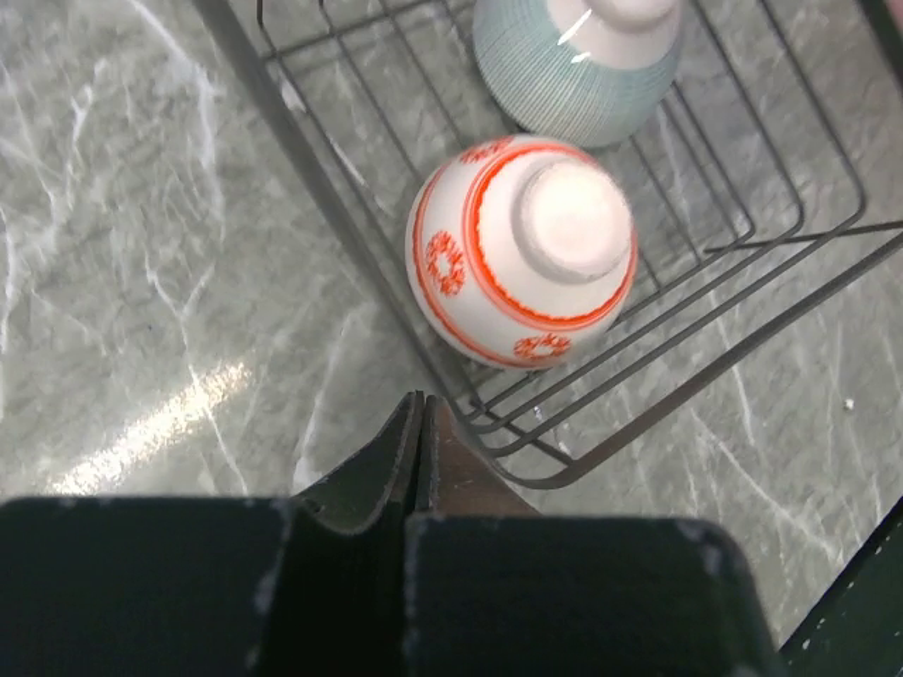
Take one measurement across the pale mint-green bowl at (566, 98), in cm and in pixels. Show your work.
True span: about 9.9 cm
Opposite edges: (475, 49), (662, 98)
Apparent span = sqrt((662 - 475)^2 + (98 - 49)^2) = 193 px
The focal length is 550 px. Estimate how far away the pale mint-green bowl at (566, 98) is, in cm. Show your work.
Distance from the camera = focal length * true span / apparent span = 550 * 9.9 / 193 = 28.2 cm
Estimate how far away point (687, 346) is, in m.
0.327
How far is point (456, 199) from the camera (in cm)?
23.0
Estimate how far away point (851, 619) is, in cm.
34.0
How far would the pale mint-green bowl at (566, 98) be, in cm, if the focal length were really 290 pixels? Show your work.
Distance from the camera = focal length * true span / apparent span = 290 * 9.9 / 193 = 14.9 cm
